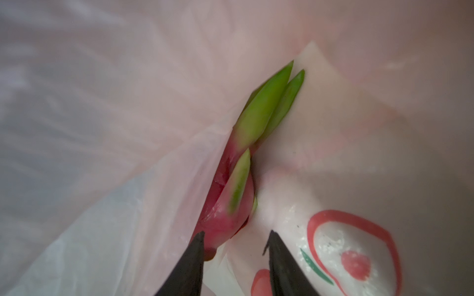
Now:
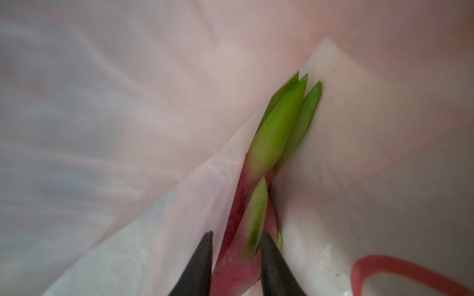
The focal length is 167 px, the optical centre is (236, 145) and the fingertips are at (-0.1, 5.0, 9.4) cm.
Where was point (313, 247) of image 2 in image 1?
[282, 207]
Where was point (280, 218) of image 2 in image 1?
[257, 185]
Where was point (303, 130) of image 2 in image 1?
[284, 111]
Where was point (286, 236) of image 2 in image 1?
[261, 200]
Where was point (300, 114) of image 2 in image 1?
[283, 97]
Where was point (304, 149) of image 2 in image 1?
[283, 128]
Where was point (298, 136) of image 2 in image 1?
[280, 116]
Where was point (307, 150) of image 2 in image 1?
[286, 129]
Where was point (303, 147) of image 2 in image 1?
[282, 127]
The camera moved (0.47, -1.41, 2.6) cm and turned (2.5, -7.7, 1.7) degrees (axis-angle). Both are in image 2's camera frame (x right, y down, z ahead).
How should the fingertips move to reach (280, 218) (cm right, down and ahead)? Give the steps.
In image 1: (257, 185)
Lens distortion: small
Corrected for the turn = (257, 185) rotated by (-2.5, 7.7, -1.7) degrees = (282, 193)
Parallax in y = 193 - 218 = -25 px
Pixels from centre = 193 - 145 = 48 px
Depth = (focal length · move down - pixels from centre · move ahead) / parallax = (167 · (-1.41) - 48 · 2.6) / (-25) = (-235.47 - 124.8) / (-25) = -360.27 / (-25) = 14.4 cm
Right of the camera ≈ 3.8 cm
Down from the camera ≈ 5.9 cm
Offset = (right, down, depth) - fingertips = (3.8, 5.9, 14.4) - (-0.1, 5.0, 9.4) = (3.9, 0.9, 5.0) cm
Is that point where the fingertips would close? no
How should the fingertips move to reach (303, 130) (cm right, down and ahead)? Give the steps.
In image 1: (284, 111)
Lens distortion: small, but non-square pixels can throw off triangulation
Depth by eye ≈ 11.5 cm
Right of the camera = (x - centre x) · depth / focal length = (303 - 236) · 11.5 / 167 = 4.6 cm
Down from the camera = (y - centre y) · depth / focal length = (130 - 145) · 11.5 / 167 = -1.0 cm
Offset = (right, down, depth) - fingertips = (4.6, -1.0, 11.5) - (-0.1, 5.0, 9.4) = (4.7, -6.0, 2.1) cm
Is that point where the fingertips would close? no
